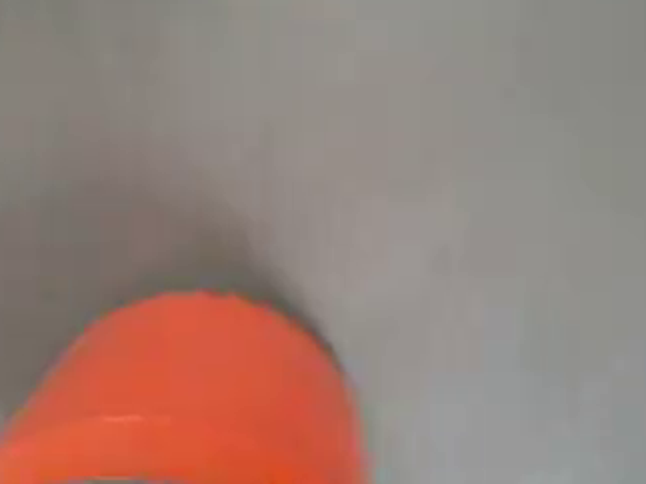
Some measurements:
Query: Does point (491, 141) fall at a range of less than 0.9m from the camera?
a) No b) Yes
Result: b
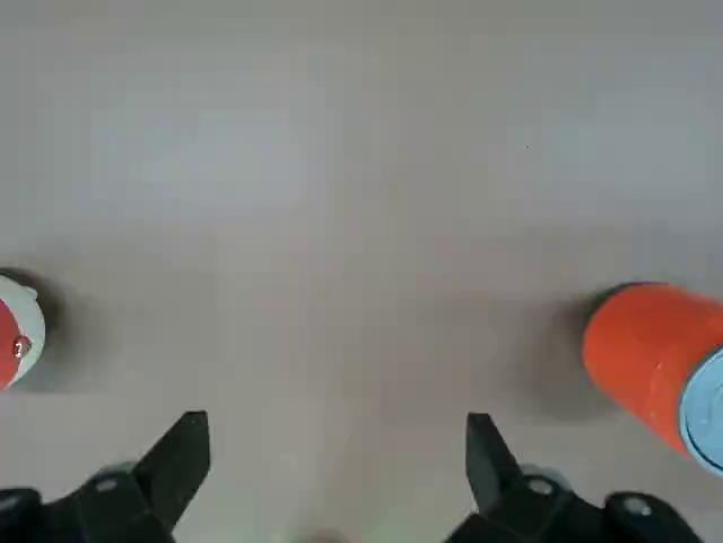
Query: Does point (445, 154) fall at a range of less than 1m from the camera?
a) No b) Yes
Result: b
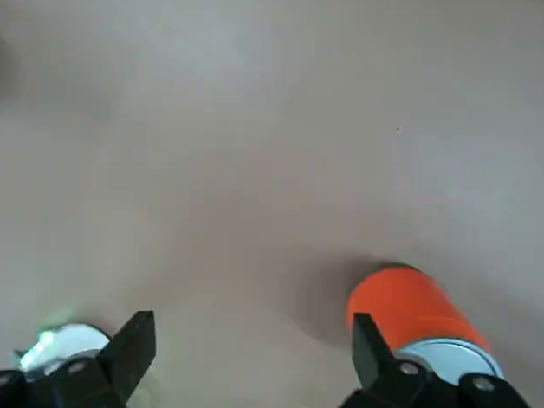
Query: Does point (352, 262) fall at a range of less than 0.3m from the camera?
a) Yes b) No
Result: b
